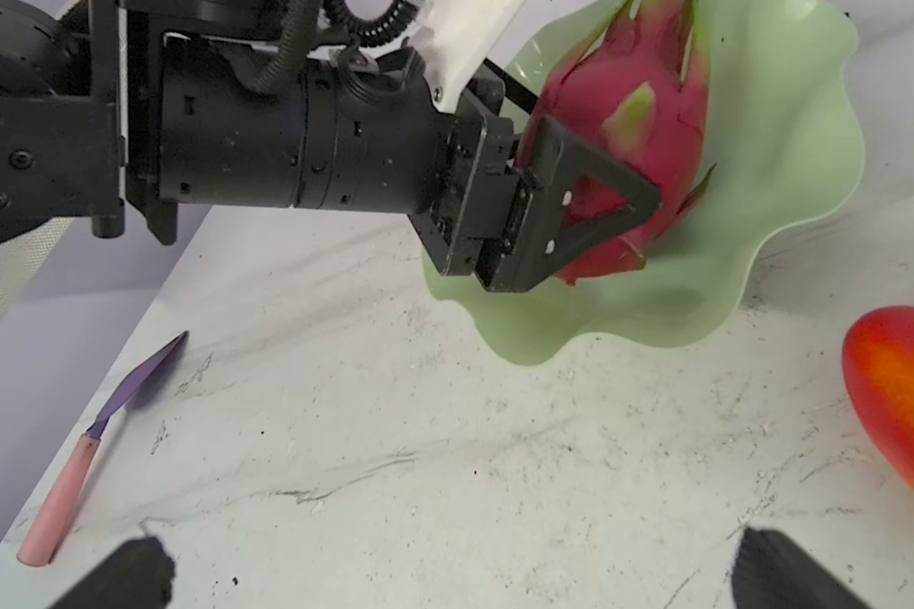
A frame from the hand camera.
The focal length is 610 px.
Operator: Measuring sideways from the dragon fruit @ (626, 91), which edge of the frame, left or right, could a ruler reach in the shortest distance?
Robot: right
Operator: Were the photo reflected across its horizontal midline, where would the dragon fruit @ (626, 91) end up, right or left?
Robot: right
